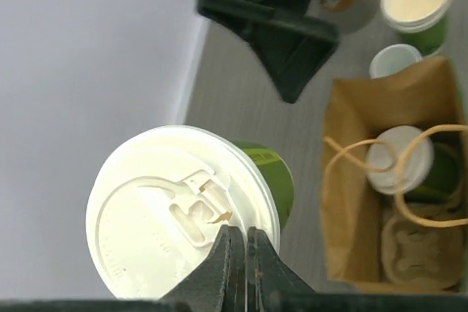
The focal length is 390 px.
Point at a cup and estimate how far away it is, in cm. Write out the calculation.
Position in the image: (415, 0)
Edge pixels: (381, 2), (447, 13)
Span in pixels = √((447 − 381)² + (13 − 2)²) = 67 px
Real span ≈ 9.0 cm
Distance from the camera = focal length × real span ÷ span in pixels = 390 × 9.0 ÷ 67 = 52.4 cm
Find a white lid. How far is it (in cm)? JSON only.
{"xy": [176, 183], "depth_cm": 15.4}
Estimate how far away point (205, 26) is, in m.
0.922
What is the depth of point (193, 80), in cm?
89.6
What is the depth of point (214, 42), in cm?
89.2
